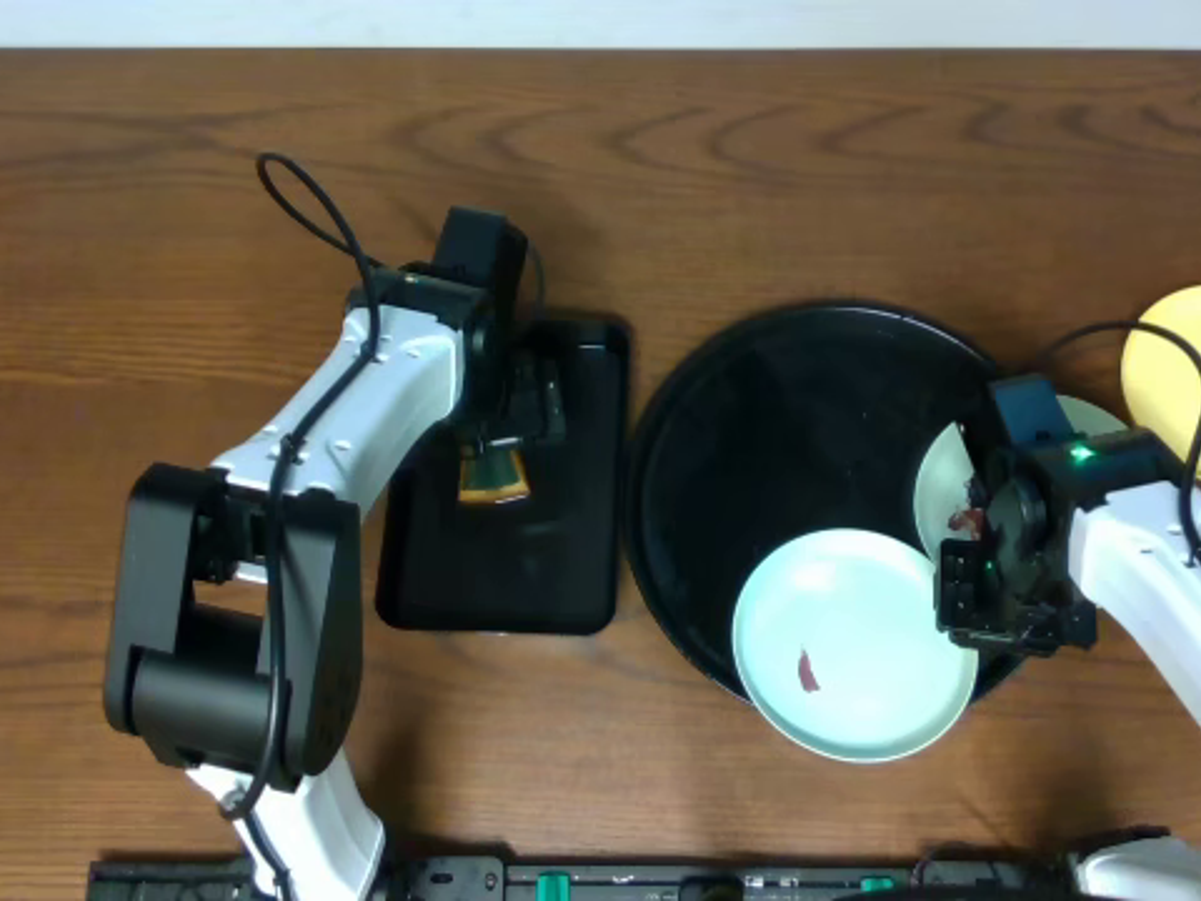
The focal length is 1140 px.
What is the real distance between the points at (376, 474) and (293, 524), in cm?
9.6
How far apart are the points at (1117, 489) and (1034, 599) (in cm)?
15.1
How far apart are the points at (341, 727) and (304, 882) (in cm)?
16.5
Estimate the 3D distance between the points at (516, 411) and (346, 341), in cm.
23.6
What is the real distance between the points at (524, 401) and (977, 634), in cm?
35.3
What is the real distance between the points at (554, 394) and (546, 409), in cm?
1.3
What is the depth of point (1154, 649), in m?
0.54
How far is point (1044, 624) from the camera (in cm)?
74.2
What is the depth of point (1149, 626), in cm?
54.1
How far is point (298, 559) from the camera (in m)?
0.47
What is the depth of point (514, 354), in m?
0.84
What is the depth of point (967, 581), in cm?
76.4
